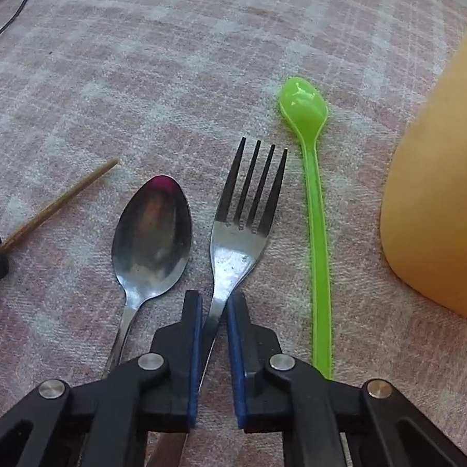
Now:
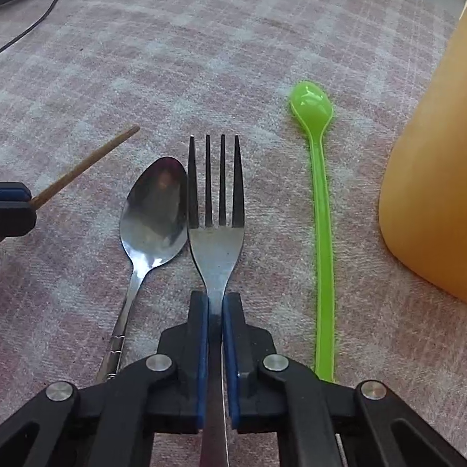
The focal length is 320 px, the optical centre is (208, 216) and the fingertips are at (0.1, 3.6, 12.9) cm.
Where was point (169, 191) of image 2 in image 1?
[161, 219]
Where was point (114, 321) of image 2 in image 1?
[100, 356]
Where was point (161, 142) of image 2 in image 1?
[136, 156]
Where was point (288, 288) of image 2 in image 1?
[281, 317]
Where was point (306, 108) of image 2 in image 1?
[297, 108]
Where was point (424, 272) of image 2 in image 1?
[428, 290]
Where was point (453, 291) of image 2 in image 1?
[458, 308]
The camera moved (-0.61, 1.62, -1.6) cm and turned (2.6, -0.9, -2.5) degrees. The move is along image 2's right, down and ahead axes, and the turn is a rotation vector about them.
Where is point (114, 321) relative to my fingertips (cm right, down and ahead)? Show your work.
Match in image 1: (100, 356)
Lens distortion: too large to triangulate
Depth by eye: about 13.8 cm
Right of the camera: about -4.3 cm
Down from the camera: about 4.8 cm
Offset = (right, down, depth) - fingertips = (-4.3, 4.8, 13.8) - (0.1, 3.6, 12.9) = (-4.4, 1.2, 0.9) cm
Would closing now pinch that exact spot? maybe
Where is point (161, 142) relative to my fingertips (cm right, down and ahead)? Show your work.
Match in image 1: (136, 156)
Lens distortion: small
Corrected for the turn = (136, 156) rotated by (-2.6, 0.9, 2.5) degrees = (144, 168)
Shift in y = 168 - 142 = 26 px
Pixels from centre = 168 - 216 = -48 px
Depth = (focal length * move down - pixels from centre * move ahead) / shift = (320 * 1.62 - (-48) * (-1.6)) / 26 = (518.4 - 76.8) / 26 = 441.6 / 26 = 17.0 cm
Right of the camera: about -2.6 cm
Down from the camera: about -4.1 cm
Offset = (right, down, depth) - fingertips = (-2.6, -4.1, 17.0) - (0.1, 3.6, 12.9) = (-2.7, -7.7, 4.1) cm
Would closing now pinch that exact spot? no
